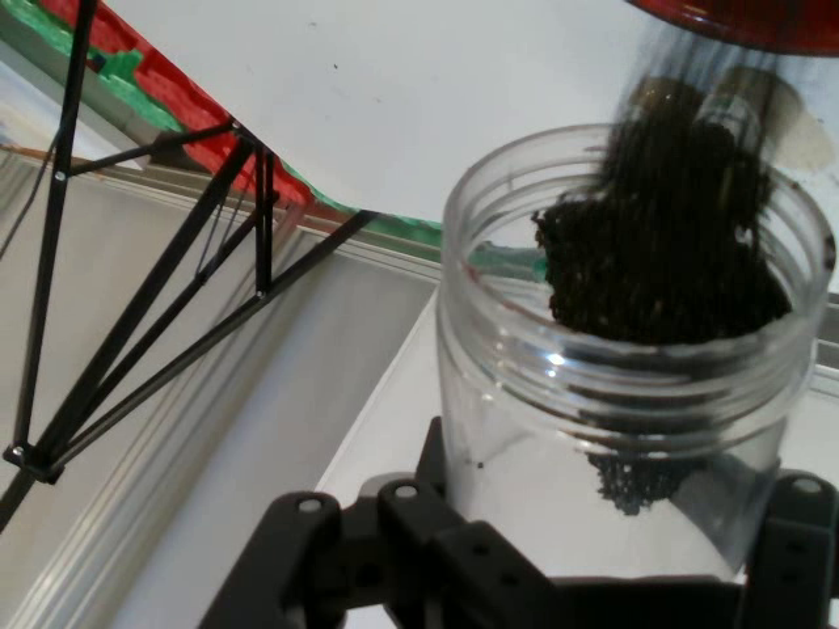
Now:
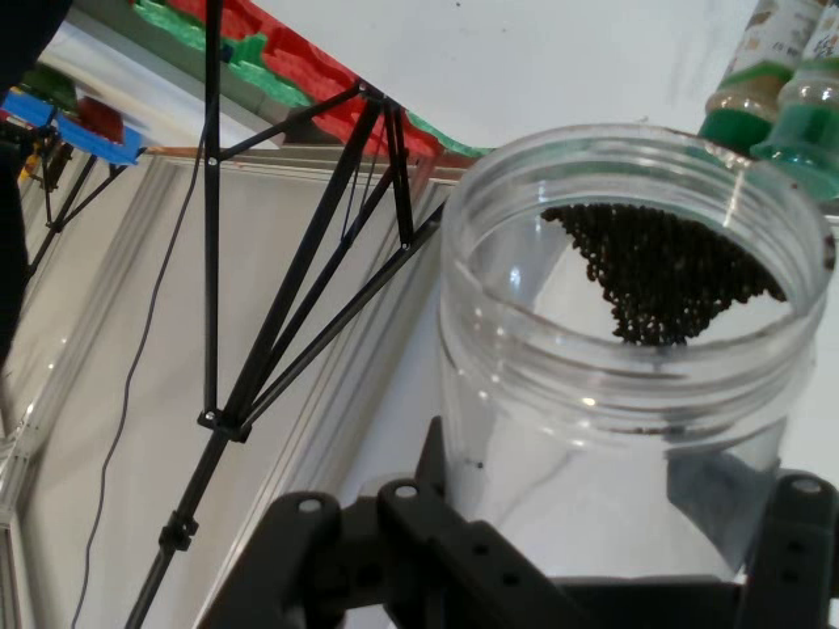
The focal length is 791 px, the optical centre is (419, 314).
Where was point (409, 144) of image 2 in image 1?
[280, 188]
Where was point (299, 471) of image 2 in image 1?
[114, 519]
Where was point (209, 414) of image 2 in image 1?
[17, 449]
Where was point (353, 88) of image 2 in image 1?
[226, 124]
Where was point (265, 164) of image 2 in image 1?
[128, 181]
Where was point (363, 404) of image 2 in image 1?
[196, 450]
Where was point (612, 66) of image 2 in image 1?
[483, 153]
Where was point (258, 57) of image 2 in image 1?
[131, 74]
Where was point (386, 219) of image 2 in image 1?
[247, 259]
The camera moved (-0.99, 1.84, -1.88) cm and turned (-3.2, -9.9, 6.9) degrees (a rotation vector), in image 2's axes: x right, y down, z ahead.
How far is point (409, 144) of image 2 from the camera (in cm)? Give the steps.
Same point in image 1: (280, 188)
Lens distortion: small
Without the rotation = (280, 188) rotated by (3.2, 9.9, -6.9) degrees = (400, 154)
Parallax in y = 154 - 144 = 10 px
Pixels from centre = 154 - 314 = -160 px
Depth = (focal length * move down - pixels from centre * move ahead) / parallax = (791 * 1.84 - (-160) * (-1.88)) / 10 = (1455.44 - 300.8) / 10 = 1154.64 / 10 = 115.5 cm
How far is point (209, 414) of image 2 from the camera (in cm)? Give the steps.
Same point in image 1: (17, 449)
Lens distortion: small
Without the rotation = (17, 449) rotated by (3.2, 9.9, -6.9) degrees = (194, 432)
Parallax in y = 432 - 414 = 18 px
Pixels from centre = 432 - 314 = 118 px
Depth = (focal length * move down - pixels from centre * move ahead) / parallax = (791 * 1.84 - 118 * (-1.88)) / 18 = (1455.44 - (-221.84)) / 18 = 1677.28 / 18 = 93.2 cm
